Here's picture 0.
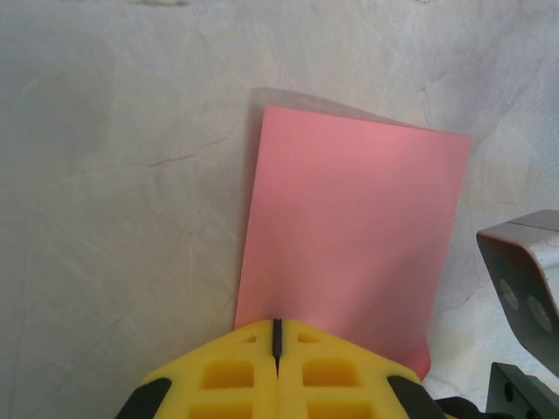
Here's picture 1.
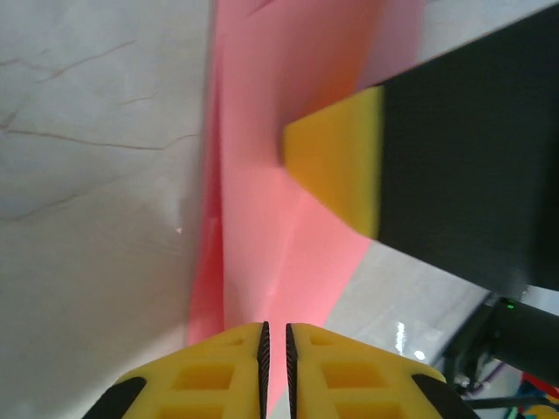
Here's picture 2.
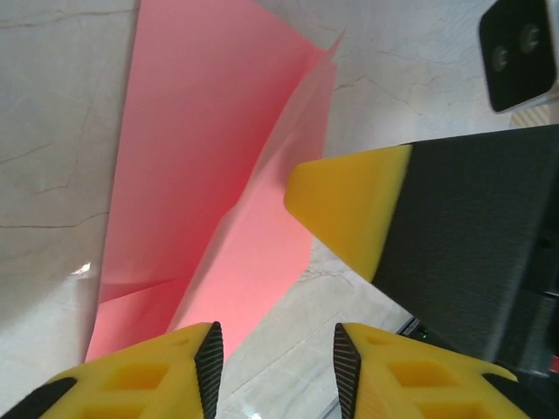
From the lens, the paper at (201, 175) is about 12.5 cm away.
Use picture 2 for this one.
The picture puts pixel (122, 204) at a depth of 10.7 cm.
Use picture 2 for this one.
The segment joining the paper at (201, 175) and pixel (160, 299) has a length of 4.8 cm.
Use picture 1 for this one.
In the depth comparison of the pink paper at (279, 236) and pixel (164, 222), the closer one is pixel (164, 222).
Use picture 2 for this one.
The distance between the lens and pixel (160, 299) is 12.7 cm.
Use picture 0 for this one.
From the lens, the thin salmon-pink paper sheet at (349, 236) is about 10.3 cm away.
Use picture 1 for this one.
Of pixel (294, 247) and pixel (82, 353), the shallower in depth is pixel (82, 353).
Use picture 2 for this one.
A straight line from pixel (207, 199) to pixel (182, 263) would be 2.6 cm long.
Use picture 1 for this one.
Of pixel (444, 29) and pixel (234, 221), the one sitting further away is pixel (444, 29).
